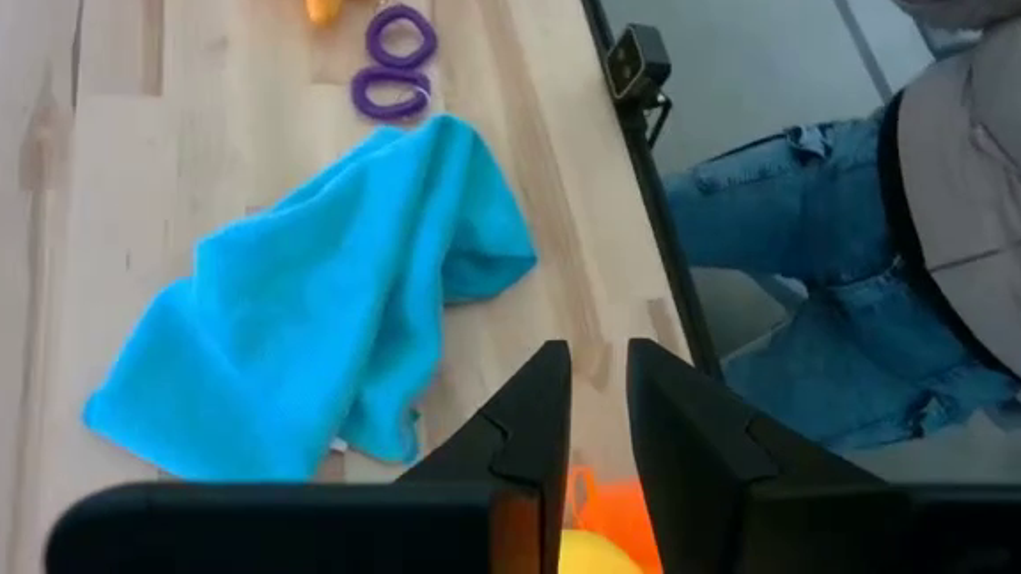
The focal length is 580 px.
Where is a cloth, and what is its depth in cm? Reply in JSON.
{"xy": [282, 353], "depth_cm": 28.6}
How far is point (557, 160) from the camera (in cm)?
43.3
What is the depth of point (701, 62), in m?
1.846
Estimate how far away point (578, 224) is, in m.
0.417
